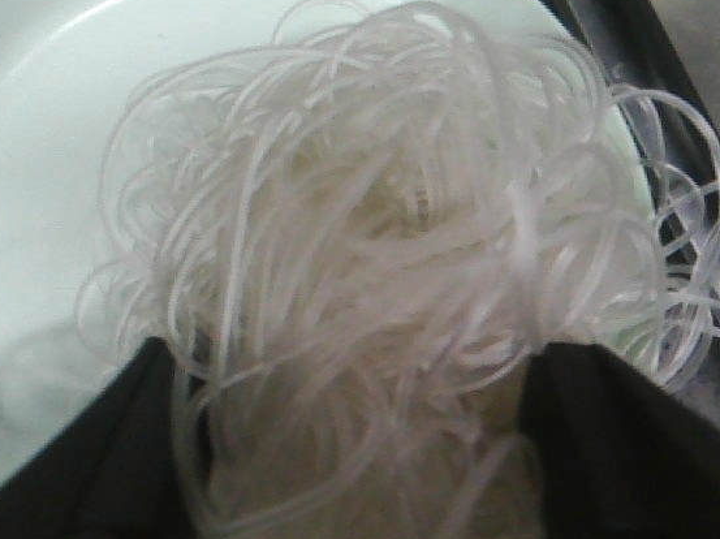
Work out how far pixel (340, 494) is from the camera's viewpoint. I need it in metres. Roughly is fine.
It's 0.10 metres away.
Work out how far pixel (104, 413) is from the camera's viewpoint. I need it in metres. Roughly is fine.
It's 0.09 metres away.
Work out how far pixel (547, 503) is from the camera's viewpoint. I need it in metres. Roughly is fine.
It's 0.10 metres away.
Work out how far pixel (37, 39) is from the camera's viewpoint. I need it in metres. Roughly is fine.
It's 0.15 metres away.
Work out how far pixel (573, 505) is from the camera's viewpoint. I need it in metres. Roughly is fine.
It's 0.09 metres away.
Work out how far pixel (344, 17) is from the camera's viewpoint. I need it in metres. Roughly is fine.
It's 0.17 metres away.
